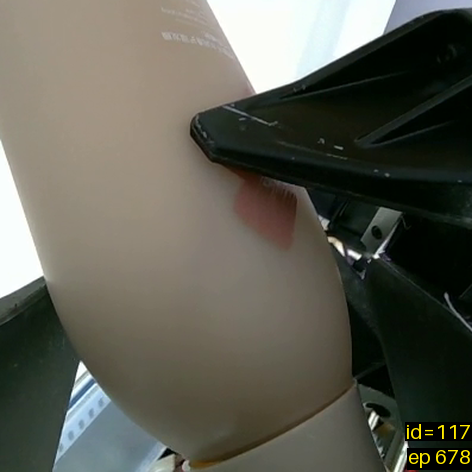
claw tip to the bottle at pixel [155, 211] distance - 7 centimeters
